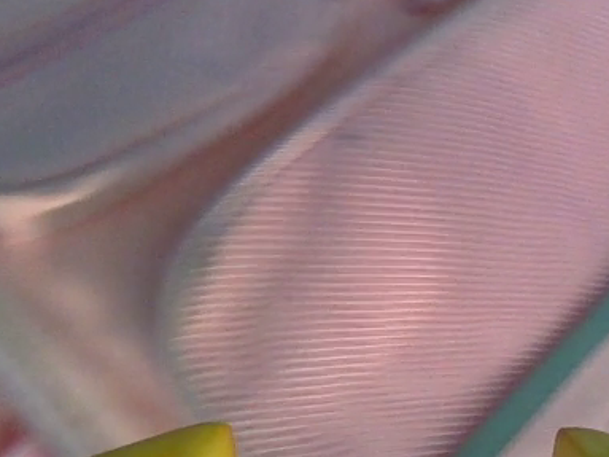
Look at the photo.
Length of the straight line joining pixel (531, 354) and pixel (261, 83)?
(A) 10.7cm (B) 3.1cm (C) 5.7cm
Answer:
A
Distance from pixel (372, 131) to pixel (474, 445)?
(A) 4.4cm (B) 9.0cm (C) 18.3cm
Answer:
B
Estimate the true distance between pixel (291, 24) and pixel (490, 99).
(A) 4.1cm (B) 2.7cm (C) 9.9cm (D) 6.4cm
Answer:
D
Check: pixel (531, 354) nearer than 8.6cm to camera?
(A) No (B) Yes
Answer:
A
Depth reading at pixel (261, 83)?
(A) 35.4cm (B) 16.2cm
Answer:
B
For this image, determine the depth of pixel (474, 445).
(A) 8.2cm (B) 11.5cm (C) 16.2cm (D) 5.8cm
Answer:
C
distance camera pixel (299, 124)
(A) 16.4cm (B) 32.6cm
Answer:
A
